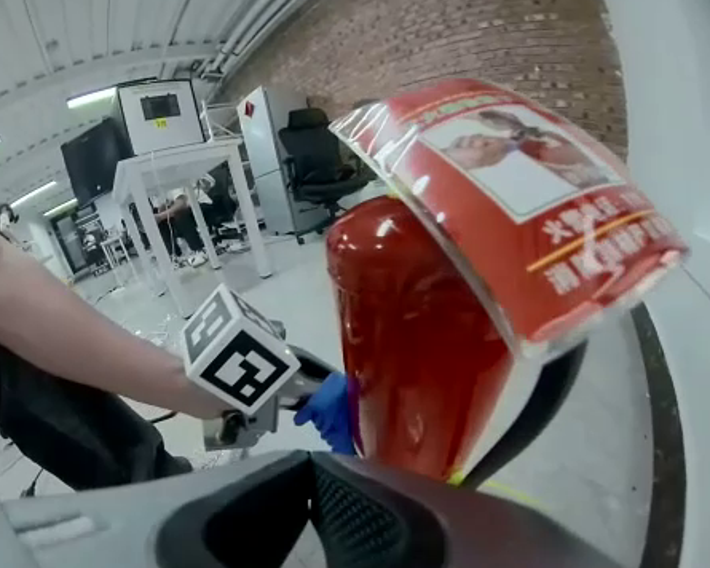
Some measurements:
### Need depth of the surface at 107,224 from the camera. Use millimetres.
4690 mm

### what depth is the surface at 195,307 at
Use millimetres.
1099 mm

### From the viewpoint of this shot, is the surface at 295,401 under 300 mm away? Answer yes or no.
yes

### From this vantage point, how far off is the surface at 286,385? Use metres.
0.20 m

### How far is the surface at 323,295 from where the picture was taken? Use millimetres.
1026 mm

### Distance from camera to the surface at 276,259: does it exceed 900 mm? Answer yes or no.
yes

